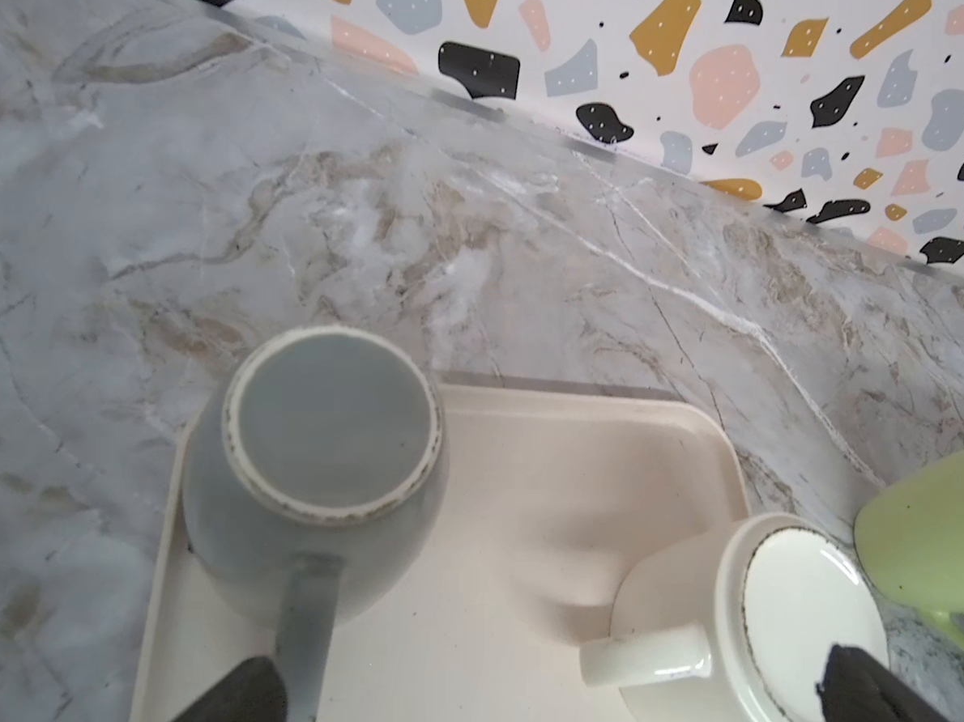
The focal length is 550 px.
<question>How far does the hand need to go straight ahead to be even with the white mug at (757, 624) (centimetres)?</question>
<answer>6.8</answer>
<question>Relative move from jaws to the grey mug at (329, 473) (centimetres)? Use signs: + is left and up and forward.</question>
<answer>[5.5, 0.8, 4.5]</answer>
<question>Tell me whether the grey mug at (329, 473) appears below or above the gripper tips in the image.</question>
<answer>above</answer>
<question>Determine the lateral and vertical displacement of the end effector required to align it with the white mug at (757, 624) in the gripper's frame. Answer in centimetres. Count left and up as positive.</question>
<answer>[-6.8, -6.9]</answer>
